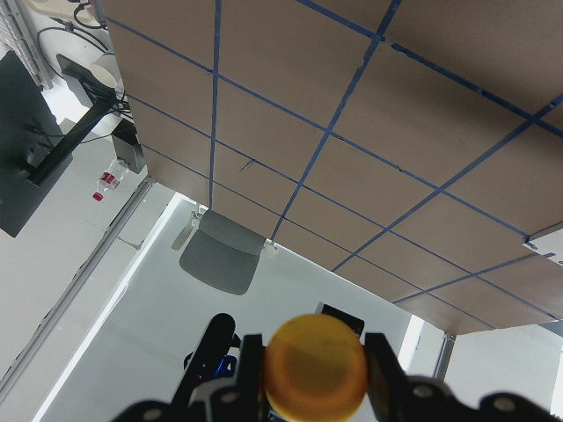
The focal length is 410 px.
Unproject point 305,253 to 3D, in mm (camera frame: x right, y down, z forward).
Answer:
(78, 140, 1387)

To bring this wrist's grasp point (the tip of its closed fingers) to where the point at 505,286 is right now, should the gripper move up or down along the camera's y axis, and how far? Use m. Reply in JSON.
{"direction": "down", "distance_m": 0.122}

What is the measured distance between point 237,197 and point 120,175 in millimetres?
470

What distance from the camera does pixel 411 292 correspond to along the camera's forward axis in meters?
1.275

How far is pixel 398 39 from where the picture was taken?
541 mm

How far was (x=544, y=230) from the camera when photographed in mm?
744

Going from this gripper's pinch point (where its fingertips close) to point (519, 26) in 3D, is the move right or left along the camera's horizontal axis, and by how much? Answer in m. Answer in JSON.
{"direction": "right", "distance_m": 0.256}

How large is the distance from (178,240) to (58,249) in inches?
28.40

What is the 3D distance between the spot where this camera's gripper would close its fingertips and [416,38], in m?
0.492

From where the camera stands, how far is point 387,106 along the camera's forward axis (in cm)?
65.3

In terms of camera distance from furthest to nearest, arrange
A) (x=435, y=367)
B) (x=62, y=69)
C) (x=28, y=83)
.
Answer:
(x=435, y=367)
(x=62, y=69)
(x=28, y=83)

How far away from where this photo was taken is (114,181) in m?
1.395

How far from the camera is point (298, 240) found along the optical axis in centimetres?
131.1

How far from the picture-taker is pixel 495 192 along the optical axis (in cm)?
71.7

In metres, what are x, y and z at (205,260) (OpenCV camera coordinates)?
(-0.417, 0.261, 2.209)

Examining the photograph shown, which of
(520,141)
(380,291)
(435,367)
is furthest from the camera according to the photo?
(435,367)

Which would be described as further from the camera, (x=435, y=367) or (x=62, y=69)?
(x=435, y=367)

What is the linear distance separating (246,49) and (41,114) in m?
0.721

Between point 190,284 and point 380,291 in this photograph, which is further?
point 190,284

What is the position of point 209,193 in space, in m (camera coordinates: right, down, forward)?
(-0.230, -0.059, 1.294)

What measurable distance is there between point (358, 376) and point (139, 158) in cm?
134.0

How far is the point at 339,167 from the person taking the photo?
861 millimetres

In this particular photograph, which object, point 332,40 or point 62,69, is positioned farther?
point 62,69

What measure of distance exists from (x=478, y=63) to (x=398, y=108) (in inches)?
5.74

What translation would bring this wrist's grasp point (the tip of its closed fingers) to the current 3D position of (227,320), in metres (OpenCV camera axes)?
(-0.060, 0.036, 0.195)

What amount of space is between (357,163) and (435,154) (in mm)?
165

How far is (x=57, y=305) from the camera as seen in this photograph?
4.002ft
